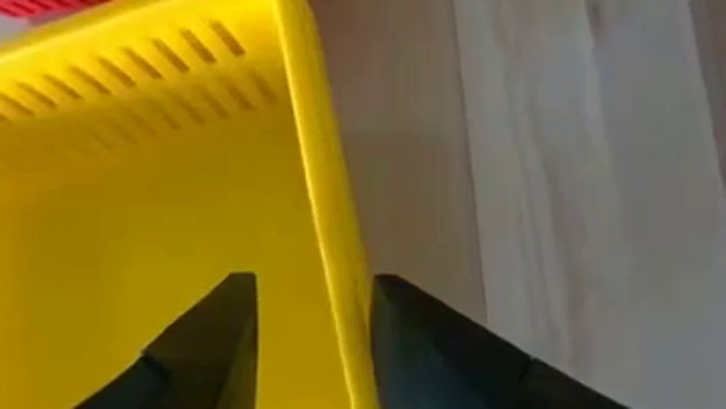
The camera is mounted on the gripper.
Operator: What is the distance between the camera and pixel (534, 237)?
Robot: 32.5 centimetres
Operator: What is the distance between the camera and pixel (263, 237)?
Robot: 21.1 centimetres
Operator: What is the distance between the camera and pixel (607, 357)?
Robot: 31.1 centimetres
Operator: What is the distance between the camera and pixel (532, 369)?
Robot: 7.6 centimetres
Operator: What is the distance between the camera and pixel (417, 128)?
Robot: 34.3 centimetres
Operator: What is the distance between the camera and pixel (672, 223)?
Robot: 31.7 centimetres
